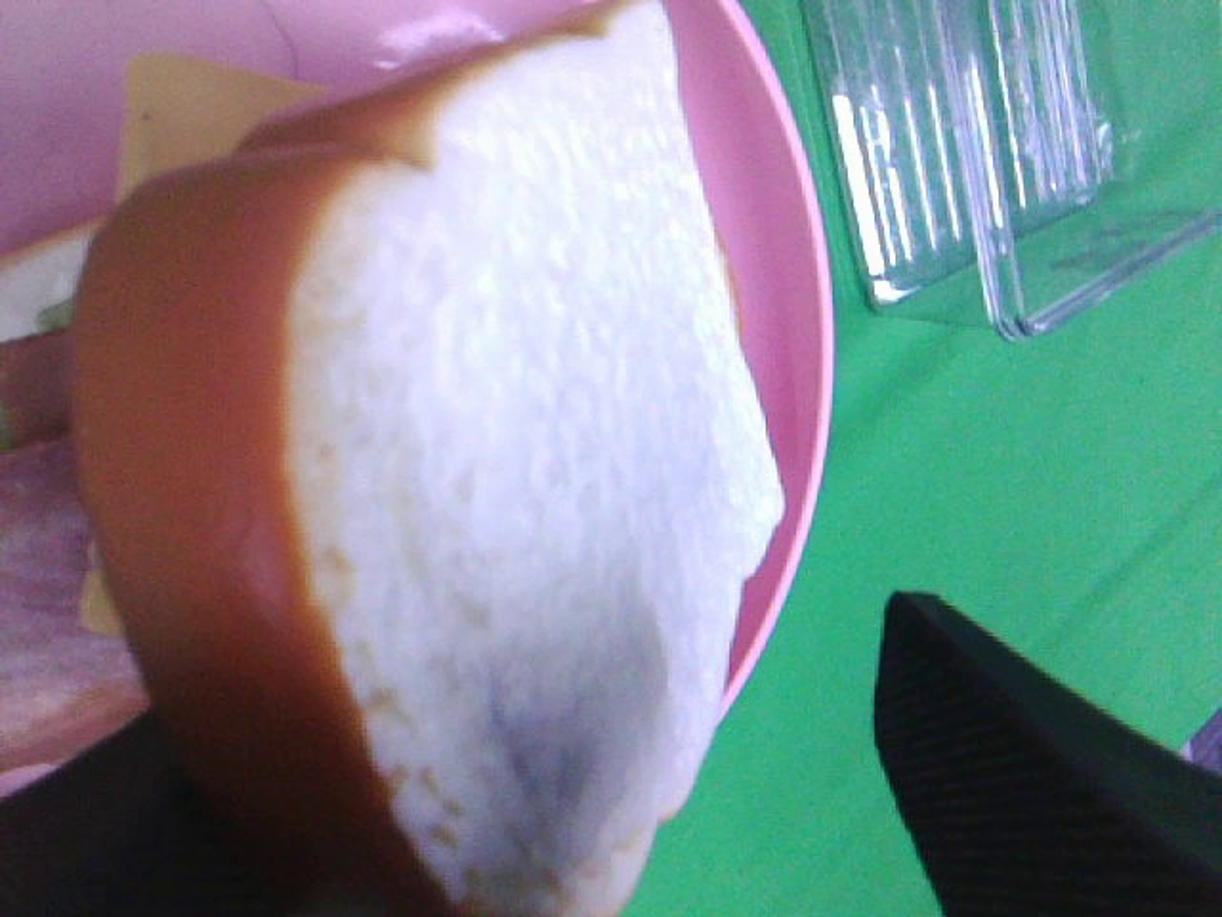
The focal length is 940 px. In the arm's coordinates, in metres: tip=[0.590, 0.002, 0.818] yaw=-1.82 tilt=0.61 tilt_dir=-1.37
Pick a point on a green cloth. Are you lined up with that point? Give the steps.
Green cloth: at (1033, 482)
Spot straight below the gripper: (380, 532)
Error right in the picture ≈ 0.229 m
Error up in the picture ≈ -0.010 m (measured in the arm's xy plane; from this camera angle, the point appears above the landing spot)
Picture right, in the arm's axes = (cos(yaw), sin(yaw)) = (cos(-1.82), sin(-1.82)) = (-0.247, -0.969)
Picture up, in the arm's axes = (-sin(yaw), cos(yaw)) = (0.969, -0.247)
Move = error right × picture right + error up × picture up = 0.229 × (-0.247, -0.969) + (-0.010) × (0.969, -0.247) = (-0.066, -0.219) m
New position = tip + move = (0.590, 0.002) + (-0.066, -0.219) = (0.524, -0.217) m
Length of the move = √((-0.066)² + (-0.219)²) = 0.229 m
Lined up (within 0.02 m)? 0.229 ≥ 0.02, so no
